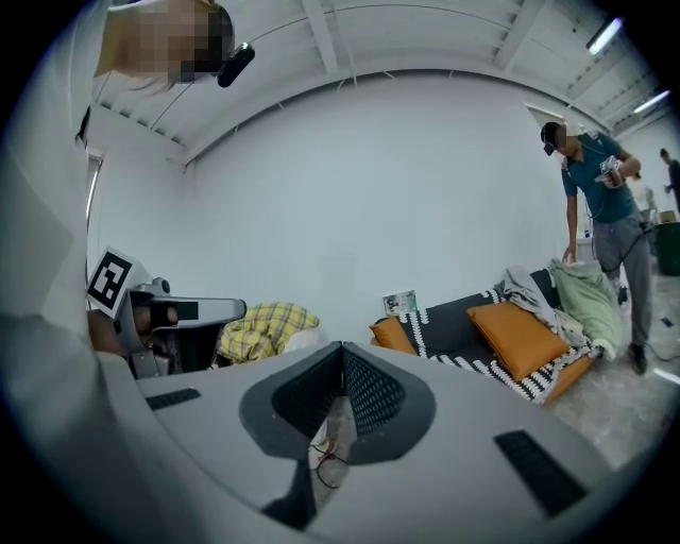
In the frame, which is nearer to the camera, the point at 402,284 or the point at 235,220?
the point at 402,284

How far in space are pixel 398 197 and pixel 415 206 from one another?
13.3 centimetres

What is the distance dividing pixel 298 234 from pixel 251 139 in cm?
123.0

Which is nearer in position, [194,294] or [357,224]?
[357,224]

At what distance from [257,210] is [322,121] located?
3.190 feet

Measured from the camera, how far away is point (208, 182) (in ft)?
4.527

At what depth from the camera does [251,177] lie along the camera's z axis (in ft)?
4.113

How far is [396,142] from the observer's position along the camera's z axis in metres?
1.012

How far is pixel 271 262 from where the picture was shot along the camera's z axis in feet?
3.958

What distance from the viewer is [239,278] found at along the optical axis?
1273 millimetres

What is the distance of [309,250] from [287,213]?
35.3 centimetres

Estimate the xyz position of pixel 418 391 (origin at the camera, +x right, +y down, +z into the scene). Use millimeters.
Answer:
(31, 51, 53)

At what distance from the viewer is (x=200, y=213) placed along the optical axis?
1397mm

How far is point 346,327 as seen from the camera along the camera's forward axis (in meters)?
1.099

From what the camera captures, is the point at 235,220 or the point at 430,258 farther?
the point at 235,220

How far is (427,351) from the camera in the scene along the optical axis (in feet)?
2.887

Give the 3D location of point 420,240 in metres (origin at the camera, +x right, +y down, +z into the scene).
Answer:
(0.517, -0.178, 0.998)

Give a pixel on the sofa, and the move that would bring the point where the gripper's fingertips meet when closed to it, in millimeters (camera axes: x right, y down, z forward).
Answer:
(478,328), offset (821, 312, 651)
